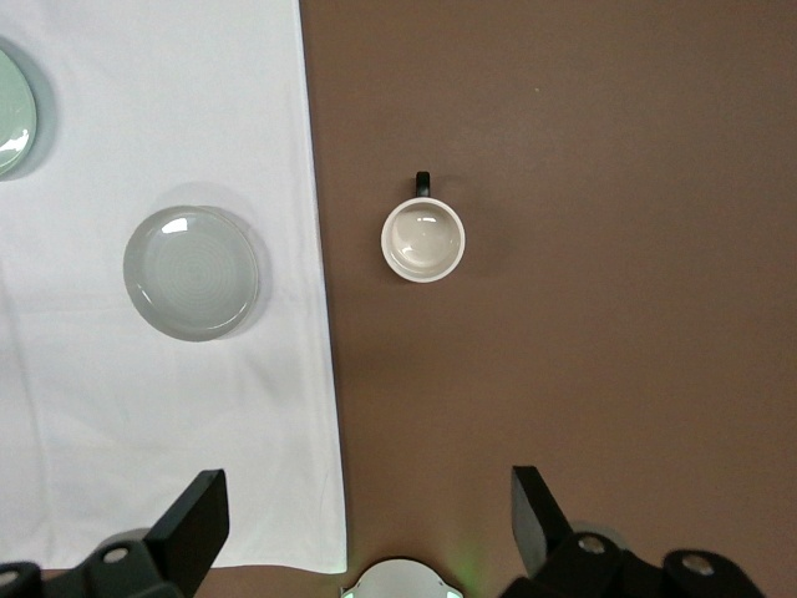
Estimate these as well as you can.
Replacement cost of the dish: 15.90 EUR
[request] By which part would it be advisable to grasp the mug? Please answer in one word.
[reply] Handle
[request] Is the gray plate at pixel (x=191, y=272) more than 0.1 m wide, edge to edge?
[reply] yes
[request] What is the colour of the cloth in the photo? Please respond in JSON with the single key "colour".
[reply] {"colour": "white"}
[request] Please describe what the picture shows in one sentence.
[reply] The picture shows a top-down view of a gray plate and part of a pale green dish on a white cloth, with a mug on a brown surface beside them and black gripper parts at the lower edge.
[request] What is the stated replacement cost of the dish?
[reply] The stated replacement cost of the dish is 15.90 EUR.
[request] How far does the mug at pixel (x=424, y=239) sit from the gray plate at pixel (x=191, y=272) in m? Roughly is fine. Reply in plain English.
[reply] Close to 0.32 m.
